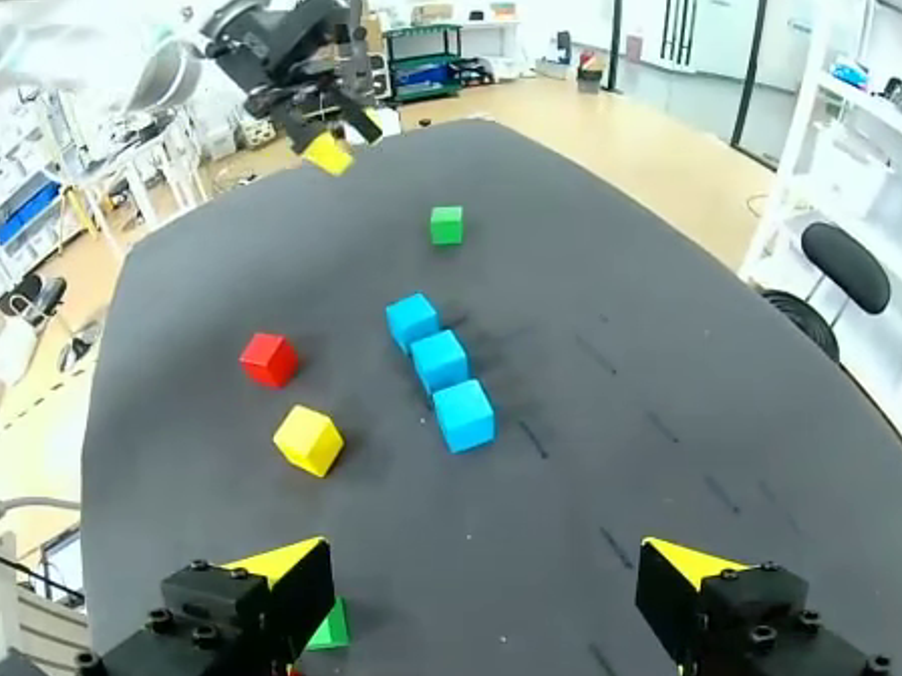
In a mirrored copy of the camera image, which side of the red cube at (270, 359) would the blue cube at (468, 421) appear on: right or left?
Left
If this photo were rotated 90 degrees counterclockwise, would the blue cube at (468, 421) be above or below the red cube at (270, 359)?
Above
